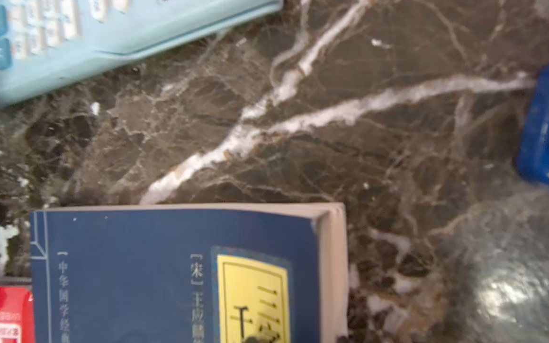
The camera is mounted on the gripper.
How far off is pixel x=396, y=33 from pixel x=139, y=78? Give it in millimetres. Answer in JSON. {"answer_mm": 99}
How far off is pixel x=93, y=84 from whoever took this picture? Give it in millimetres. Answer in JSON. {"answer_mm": 138}
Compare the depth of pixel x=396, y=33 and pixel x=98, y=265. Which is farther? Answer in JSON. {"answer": "pixel x=98, y=265"}
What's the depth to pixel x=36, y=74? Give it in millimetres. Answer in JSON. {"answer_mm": 127}
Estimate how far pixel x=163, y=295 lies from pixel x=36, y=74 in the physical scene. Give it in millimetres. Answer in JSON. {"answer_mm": 93}
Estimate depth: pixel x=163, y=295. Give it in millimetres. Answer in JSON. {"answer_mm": 116}
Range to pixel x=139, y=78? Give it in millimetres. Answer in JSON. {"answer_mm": 129}
